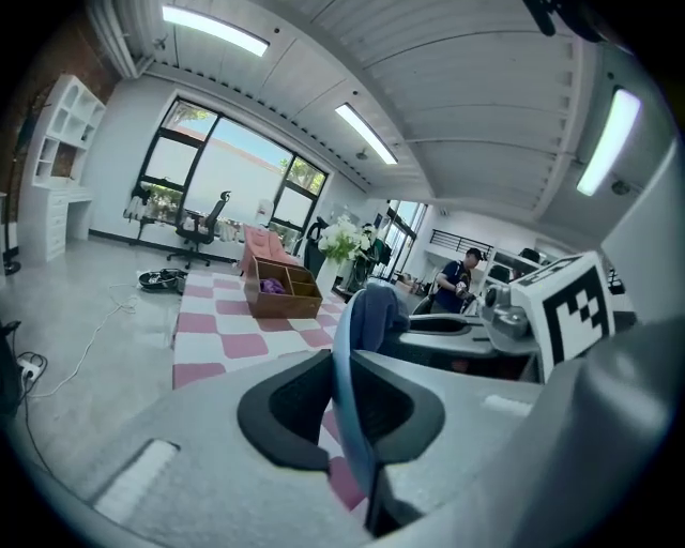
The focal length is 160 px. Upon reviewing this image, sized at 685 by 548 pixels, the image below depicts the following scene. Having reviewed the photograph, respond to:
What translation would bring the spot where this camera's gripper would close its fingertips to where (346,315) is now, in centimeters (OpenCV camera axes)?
(-0.2, -2.1, 0.9)

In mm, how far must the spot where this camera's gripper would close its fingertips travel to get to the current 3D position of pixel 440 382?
64

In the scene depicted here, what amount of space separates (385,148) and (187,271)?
3178 millimetres

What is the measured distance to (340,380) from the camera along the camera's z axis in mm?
92

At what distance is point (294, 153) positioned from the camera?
2896mm

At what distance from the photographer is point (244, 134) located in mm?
2173

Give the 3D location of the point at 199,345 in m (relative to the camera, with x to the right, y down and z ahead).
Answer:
(-0.235, 0.125, 0.212)

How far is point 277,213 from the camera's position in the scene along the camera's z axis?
3.190 m

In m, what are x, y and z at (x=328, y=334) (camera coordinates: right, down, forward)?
(-0.028, 0.172, 0.427)

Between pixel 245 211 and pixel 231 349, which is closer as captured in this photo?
pixel 231 349

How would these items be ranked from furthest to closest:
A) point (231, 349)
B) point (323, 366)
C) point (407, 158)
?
point (407, 158) > point (231, 349) > point (323, 366)

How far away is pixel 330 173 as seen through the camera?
3.438 meters

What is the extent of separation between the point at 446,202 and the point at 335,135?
250.0cm

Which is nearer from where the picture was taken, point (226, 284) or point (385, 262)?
point (226, 284)

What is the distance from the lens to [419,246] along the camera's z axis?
208.45 inches

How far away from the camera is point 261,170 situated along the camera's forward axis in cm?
265.0

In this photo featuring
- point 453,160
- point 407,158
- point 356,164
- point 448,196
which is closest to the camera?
point 453,160

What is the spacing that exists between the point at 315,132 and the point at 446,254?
5071mm

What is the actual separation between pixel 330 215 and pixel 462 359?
345.3cm

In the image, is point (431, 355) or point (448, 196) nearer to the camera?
point (431, 355)

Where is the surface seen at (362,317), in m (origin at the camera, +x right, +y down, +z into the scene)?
(0.019, 0.035, 0.121)

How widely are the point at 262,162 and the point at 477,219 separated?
6.085 meters

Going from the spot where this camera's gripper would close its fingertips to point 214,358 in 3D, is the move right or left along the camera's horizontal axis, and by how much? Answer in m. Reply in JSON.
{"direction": "left", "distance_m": 0.209}

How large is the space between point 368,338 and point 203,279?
520 millimetres

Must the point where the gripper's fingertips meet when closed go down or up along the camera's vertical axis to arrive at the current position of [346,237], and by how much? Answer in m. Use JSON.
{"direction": "up", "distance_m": 0.172}

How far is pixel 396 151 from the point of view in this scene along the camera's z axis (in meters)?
2.275

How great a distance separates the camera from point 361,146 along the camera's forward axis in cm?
252.3
